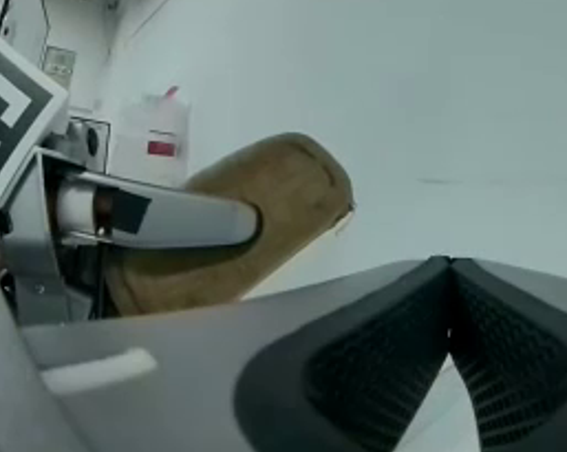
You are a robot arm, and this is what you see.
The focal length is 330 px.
Operator: What's the depth of the case near x=296, y=186 in this frame? Reply in plain English.
Robot: 23.0 centimeters or so.
Operator: distance from camera to the point at x=343, y=69? Reply in plain English.
Robot: The depth is 72.1 centimeters.
Operator: farther from camera: the point at x=521, y=36 than the point at x=298, y=100? Return a boolean.
Robot: false
Operator: Let me know the depth of the point at x=345, y=274. Reply in plain English.
Robot: The depth is 76.9 centimeters.
